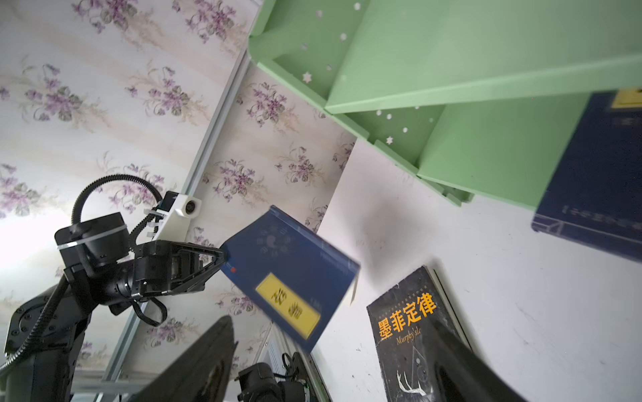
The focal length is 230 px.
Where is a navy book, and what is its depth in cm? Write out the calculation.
Pixel: (295, 275)
Opposite edges: (232, 236), (335, 310)
Span in pixels = √((335 − 232)² + (310 − 236)²) = 127 px
Real span ≈ 18.7 cm
Distance = focal length × real span ÷ span in pixels = 230 × 18.7 ÷ 127 = 33.9 cm
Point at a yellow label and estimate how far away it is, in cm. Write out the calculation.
Pixel: (295, 310)
Opposite edges: (264, 280), (314, 328)
Span in pixels = √((314 − 264)² + (328 − 280)²) = 69 px
Real span ≈ 9.0 cm
Distance = focal length × real span ÷ span in pixels = 230 × 9.0 ÷ 69 = 30.0 cm
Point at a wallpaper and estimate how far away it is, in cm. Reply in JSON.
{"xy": [114, 71], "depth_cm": 52.6}
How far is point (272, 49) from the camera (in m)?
0.21
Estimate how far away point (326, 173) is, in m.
0.80
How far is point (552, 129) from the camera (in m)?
0.19
